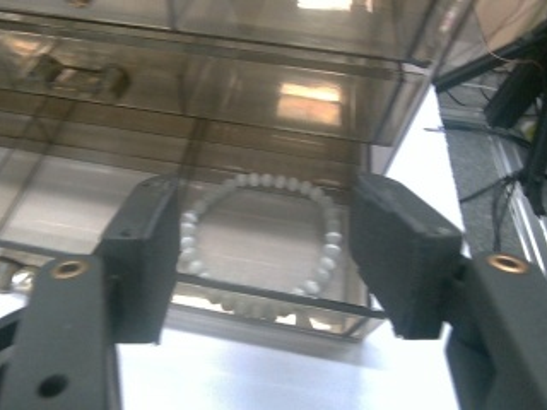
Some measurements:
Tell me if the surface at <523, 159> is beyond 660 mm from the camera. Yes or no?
yes
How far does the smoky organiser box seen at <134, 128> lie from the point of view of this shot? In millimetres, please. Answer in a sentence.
The smoky organiser box seen at <134, 128> lies at roughly 185 mm from the camera.
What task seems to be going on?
Handling a beaded bracelet at an organiser drawer.
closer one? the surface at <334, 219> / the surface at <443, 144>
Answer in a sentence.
Between the surface at <334, 219> and the surface at <443, 144>, the one more in the foreground is the surface at <334, 219>.
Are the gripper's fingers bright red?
No, they're dark grey.
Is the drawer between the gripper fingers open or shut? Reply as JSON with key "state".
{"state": "open"}
